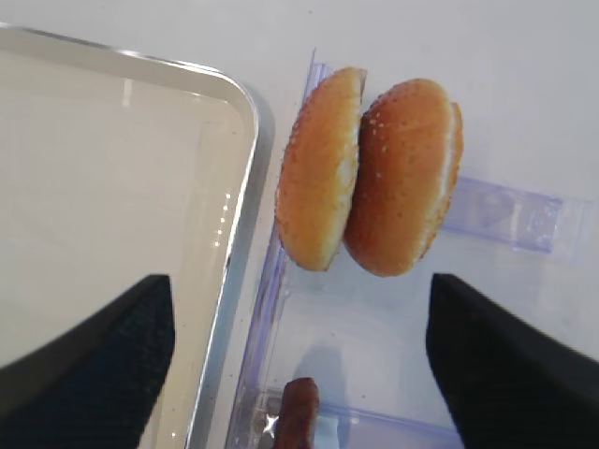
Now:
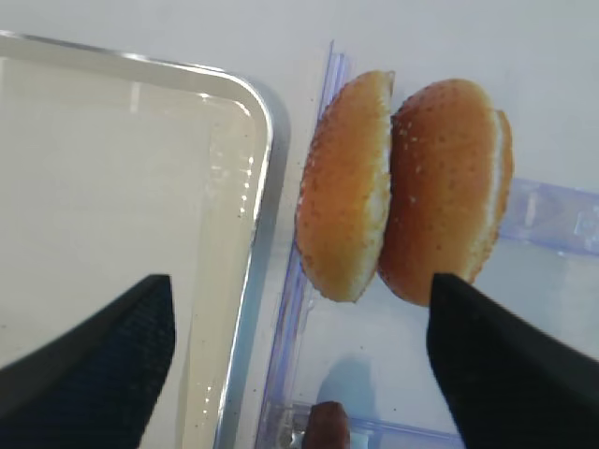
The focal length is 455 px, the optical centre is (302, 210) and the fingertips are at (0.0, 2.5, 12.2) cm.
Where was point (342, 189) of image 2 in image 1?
[316, 158]
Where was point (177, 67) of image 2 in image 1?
[173, 66]
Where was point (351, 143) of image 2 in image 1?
[326, 120]
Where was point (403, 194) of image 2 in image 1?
[371, 171]
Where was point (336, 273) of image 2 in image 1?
[309, 235]
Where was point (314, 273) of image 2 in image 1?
[290, 238]
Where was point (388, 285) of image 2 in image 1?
[357, 259]
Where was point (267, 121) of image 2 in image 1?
[254, 116]
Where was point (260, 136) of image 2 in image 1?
[247, 132]
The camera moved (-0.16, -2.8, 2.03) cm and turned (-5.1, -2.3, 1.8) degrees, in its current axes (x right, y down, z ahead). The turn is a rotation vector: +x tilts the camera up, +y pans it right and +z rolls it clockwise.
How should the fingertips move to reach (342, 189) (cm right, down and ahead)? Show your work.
Same point in image 1: (316, 158)
Lens distortion: small
Corrected for the turn = (316, 158) rotated by (5.1, 2.3, -1.8) degrees = (332, 116)
Disparity in y = 116 - 189 = -73 px
Pixels from centre = 116 - 210 = -94 px
Depth = (focal length * move down - pixels from centre * move ahead) / disparity = (455 * (-2.8) - (-94) * 2.03) / (-73) = (-1274 - (-190.82)) / (-73) = -1083.18 / (-73) = 14.8 cm
Right of the camera = (x - centre x) * depth / focal length = (342 - 302) * 14.8 / 455 = 1.3 cm
Down from the camera = (y - centre y) * depth / focal length = (189 - 210) * 14.8 / 455 = -0.7 cm
From the fingertips = (right, down, depth) - fingertips = (1.3, -0.7, 14.8) - (0.0, 2.5, 12.2) = (1.3, -3.2, 2.6) cm
Between the fingers? no
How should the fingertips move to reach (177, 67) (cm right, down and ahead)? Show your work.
Same point in image 1: (173, 66)
Lens distortion: small
Corrected for the turn = (173, 66) rotated by (5.1, 2.3, -1.8) degrees = (184, 26)
Disparity in y = 26 - 67 = -41 px
Pixels from centre = 26 - 210 = -184 px
Depth = (focal length * move down - pixels from centre * move ahead) / disparity = (455 * (-2.8) - (-184) * 2.03) / (-41) = (-1274 - (-373.52)) / (-41) = -900.48 / (-41) = 22.0 cm
Right of the camera = (x - centre x) * depth / focal length = (177 - 302) * 22.0 / 455 = -6.0 cm
Down from the camera = (y - centre y) * depth / focal length = (67 - 210) * 22.0 / 455 = -6.9 cm
From the fingertips = (right, down, depth) - fingertips = (-6.0, -6.9, 22.0) - (0.0, 2.5, 12.2) = (-6.0, -9.4, 9.8) cm
Between the fingers? no
